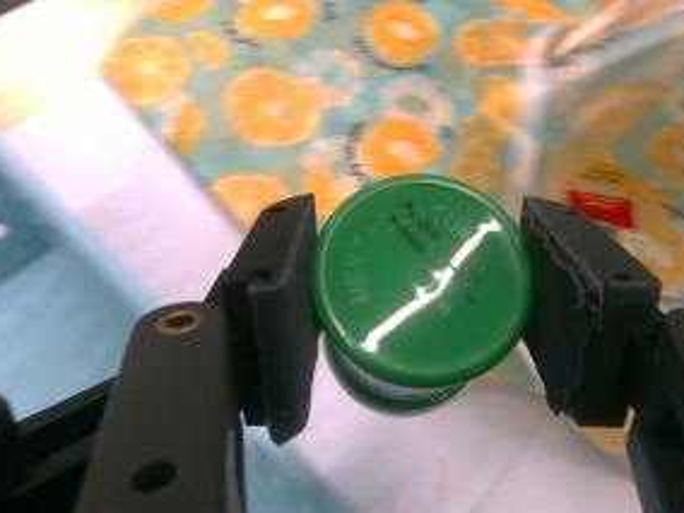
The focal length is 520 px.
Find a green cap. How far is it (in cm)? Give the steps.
Position in the image: (422, 282)
Edge pixels: (393, 179), (452, 393)
Span in pixels = sqrt((452 - 393)^2 + (393 - 179)^2) = 222 px
Real span: about 3.8 cm
Distance from the camera = focal length * real span / span in pixels = 520 * 3.8 / 222 = 8.9 cm
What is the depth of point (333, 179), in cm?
28.0
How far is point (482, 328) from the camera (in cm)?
8.4
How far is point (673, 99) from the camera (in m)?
0.340
